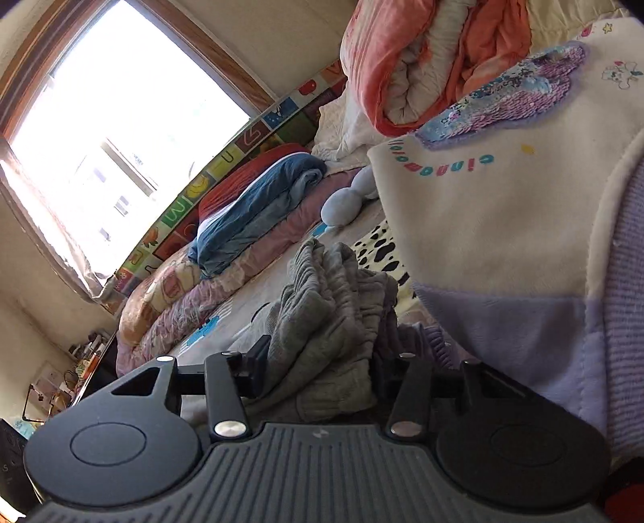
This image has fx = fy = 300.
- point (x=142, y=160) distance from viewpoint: 1.34 metres
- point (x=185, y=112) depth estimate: 1.30 metres
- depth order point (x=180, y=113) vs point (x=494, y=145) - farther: point (x=180, y=113)
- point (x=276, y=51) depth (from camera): 1.15 metres
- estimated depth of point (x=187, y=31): 1.02 metres
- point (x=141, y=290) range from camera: 1.30 metres
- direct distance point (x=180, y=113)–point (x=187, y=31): 0.46 metres
